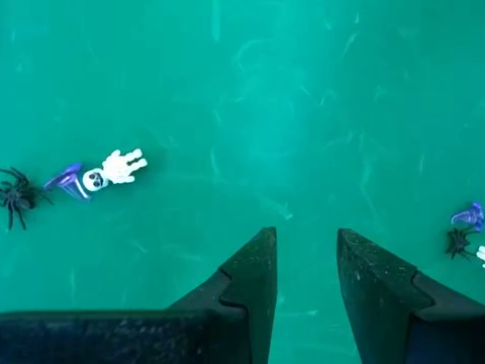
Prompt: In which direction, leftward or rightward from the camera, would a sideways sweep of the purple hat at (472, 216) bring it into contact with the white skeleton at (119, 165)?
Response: Leftward

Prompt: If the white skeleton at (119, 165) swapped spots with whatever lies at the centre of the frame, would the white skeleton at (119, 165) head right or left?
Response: Right

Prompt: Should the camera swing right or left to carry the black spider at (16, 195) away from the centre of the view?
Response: Right

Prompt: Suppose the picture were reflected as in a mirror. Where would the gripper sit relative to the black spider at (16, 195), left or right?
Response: Left

